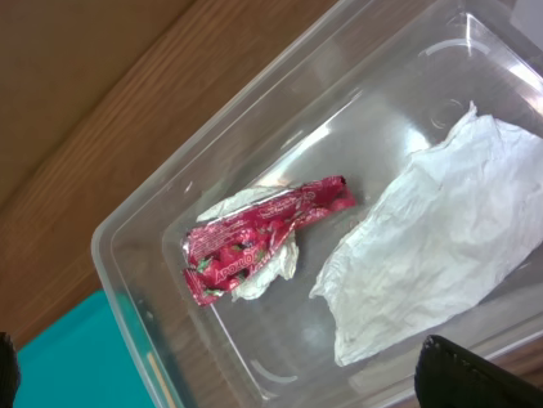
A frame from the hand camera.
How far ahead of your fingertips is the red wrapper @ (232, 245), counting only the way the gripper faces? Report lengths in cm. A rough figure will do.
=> About 20 centimetres.
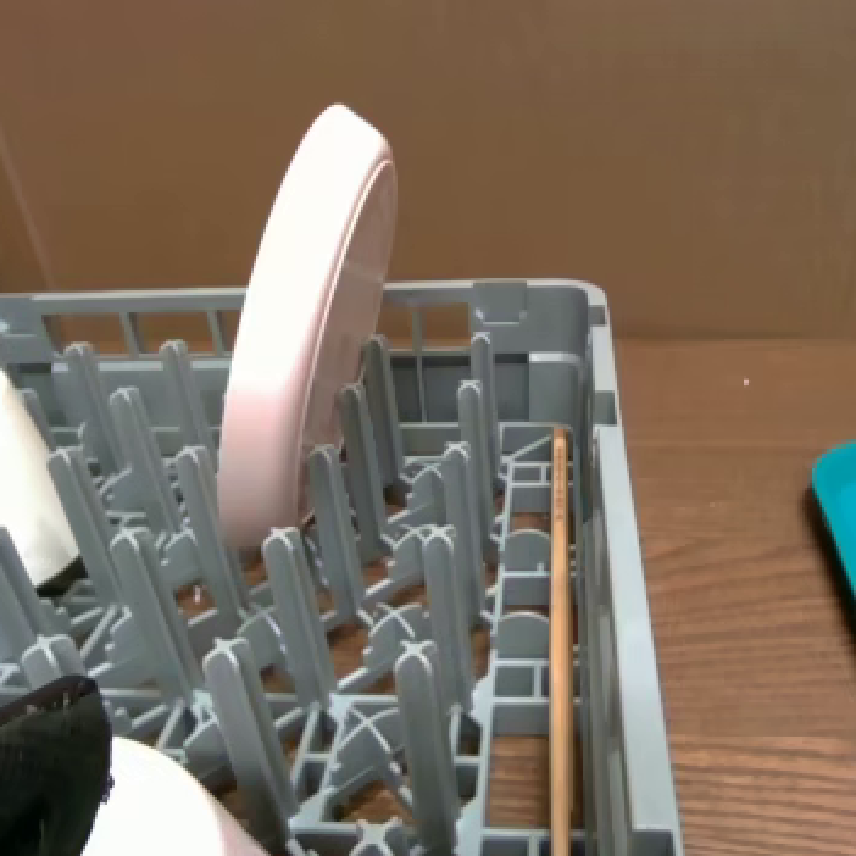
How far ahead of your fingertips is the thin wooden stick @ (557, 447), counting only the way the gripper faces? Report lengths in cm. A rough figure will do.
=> About 31 centimetres.
